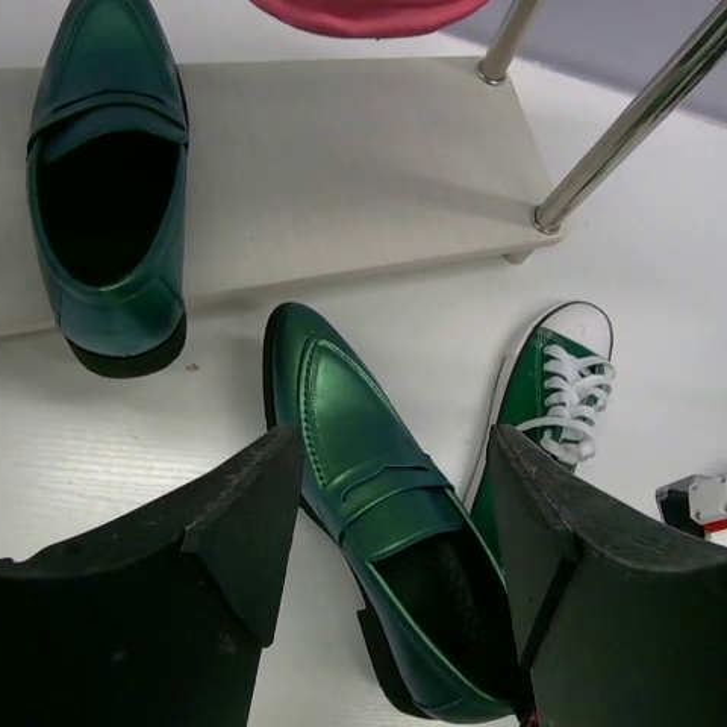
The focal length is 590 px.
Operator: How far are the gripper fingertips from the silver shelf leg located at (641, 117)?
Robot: 0.356 meters
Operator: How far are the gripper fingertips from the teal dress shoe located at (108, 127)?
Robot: 0.300 meters
